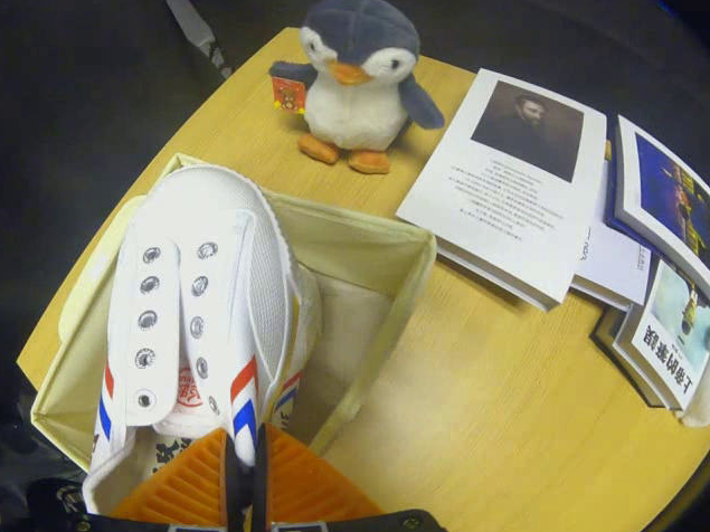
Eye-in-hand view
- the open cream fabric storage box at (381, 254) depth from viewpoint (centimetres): 25.0
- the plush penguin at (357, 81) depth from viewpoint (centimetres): 27.2
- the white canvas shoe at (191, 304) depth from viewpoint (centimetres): 11.8
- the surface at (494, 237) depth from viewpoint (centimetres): 30.0
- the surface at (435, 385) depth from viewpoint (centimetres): 33.9
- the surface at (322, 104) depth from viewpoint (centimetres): 34.3
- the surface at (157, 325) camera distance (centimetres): 11.2
